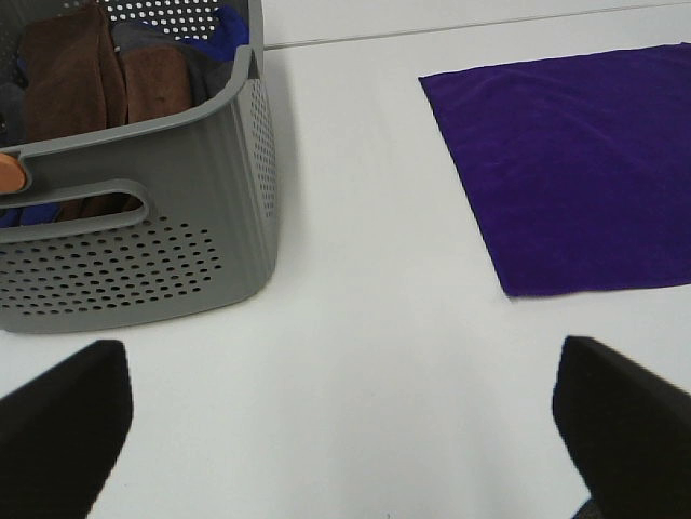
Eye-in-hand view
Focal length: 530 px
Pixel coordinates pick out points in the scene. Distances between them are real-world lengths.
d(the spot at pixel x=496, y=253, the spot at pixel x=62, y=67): 423 millimetres.
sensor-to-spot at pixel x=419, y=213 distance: 492 millimetres.
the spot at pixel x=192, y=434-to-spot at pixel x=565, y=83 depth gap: 238 millimetres.
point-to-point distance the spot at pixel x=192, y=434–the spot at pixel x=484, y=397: 203 millimetres.
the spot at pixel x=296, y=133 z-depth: 581 millimetres.
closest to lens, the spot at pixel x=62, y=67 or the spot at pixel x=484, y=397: The spot at pixel x=484, y=397.
